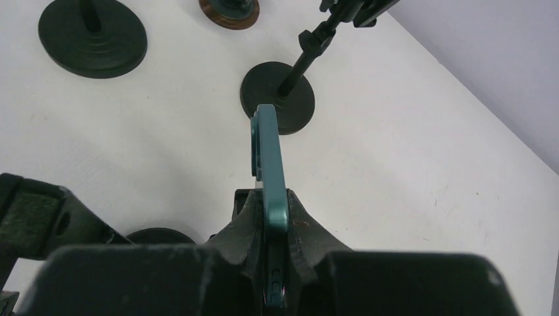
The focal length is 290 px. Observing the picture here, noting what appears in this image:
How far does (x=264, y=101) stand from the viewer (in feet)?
1.292

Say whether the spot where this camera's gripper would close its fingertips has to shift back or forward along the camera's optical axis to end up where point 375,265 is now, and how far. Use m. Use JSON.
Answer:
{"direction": "back", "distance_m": 0.116}

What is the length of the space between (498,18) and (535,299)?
1.595 feet

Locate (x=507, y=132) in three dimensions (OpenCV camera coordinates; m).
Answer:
(0.471, -0.058, 0.584)

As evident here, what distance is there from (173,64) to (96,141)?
14.0 centimetres

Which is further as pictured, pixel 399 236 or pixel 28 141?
pixel 399 236

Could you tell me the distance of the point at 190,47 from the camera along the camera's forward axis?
396 millimetres

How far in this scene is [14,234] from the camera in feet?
0.260

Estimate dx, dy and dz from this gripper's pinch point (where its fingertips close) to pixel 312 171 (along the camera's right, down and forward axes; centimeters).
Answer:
(4.7, -0.2, 25.5)

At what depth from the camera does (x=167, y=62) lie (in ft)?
1.240

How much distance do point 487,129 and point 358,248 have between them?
397mm

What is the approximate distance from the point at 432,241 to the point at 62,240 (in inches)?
18.68

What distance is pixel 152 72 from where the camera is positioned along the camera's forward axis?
0.367 meters

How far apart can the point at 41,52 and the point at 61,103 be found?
0.067m

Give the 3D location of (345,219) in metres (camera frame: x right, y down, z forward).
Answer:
(0.092, 0.083, 0.400)

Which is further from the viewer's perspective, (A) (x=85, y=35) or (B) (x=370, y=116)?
(B) (x=370, y=116)

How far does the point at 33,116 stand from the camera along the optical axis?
0.308 meters

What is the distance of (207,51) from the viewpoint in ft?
1.323

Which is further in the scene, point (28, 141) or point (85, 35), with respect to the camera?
point (85, 35)

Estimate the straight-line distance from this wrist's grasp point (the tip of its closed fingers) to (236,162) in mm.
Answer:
229

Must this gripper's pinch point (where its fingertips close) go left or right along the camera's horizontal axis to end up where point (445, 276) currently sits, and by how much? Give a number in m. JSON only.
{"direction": "right", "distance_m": 0.020}

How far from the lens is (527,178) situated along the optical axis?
56.3 centimetres

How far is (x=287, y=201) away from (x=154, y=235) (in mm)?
256

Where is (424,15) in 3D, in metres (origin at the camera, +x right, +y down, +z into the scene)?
(0.283, -0.286, 0.554)

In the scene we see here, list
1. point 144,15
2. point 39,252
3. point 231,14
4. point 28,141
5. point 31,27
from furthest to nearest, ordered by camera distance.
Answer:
point 231,14 → point 144,15 → point 31,27 → point 28,141 → point 39,252

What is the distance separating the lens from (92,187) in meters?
0.308

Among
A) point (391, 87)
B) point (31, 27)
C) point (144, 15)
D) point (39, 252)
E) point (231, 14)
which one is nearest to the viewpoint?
point (39, 252)
